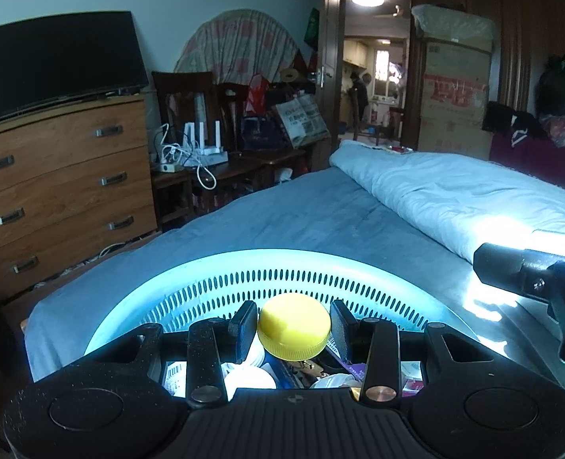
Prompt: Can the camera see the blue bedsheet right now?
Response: Yes.

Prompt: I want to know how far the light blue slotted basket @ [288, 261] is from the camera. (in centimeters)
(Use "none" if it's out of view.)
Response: ~35 centimetres.

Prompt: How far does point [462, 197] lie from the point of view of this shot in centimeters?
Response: ~71 centimetres.

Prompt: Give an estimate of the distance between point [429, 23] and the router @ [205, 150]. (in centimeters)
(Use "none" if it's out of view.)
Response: ~152 centimetres.

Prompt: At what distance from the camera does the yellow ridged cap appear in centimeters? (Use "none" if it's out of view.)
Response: ~12 centimetres.

